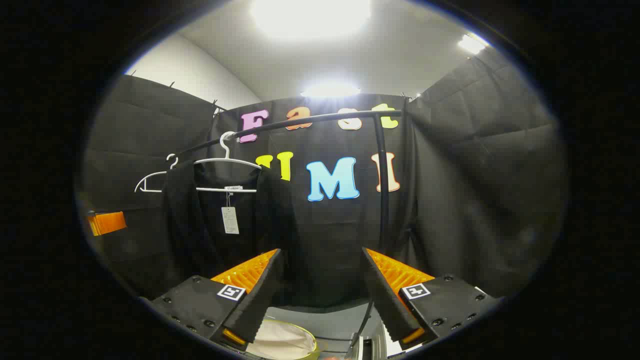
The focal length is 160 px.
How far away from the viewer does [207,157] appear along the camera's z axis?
116.0 centimetres

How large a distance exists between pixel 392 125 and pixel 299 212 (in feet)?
3.21

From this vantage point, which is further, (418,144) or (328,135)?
(328,135)

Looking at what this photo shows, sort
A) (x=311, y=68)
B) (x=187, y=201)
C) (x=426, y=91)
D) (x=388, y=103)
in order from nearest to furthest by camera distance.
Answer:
1. (x=187, y=201)
2. (x=426, y=91)
3. (x=388, y=103)
4. (x=311, y=68)

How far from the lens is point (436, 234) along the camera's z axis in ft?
2.27

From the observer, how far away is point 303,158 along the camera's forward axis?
110.3 centimetres

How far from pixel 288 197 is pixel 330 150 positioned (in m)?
0.69

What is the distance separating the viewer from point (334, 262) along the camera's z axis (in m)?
0.96

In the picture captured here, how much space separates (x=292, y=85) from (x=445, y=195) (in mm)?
2981

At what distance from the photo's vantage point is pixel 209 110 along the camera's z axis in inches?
43.48

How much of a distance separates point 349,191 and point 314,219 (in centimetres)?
30.6

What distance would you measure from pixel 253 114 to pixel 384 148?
1.30 meters

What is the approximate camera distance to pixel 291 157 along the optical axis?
43.89 inches

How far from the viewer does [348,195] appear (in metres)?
1.02

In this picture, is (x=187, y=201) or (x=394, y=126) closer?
(x=187, y=201)

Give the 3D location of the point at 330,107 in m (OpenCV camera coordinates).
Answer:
(0.074, -0.699, 1.152)

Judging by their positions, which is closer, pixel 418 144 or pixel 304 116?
pixel 418 144

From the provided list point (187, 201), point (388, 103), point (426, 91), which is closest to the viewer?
point (187, 201)

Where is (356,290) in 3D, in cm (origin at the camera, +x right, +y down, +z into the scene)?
(26.2, 90.2, 91.9)

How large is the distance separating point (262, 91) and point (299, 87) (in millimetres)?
743

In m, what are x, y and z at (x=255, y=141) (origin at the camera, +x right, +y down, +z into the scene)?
(-0.532, -0.388, 1.165)

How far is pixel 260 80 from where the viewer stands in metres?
2.13

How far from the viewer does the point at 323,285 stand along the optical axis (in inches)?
36.73
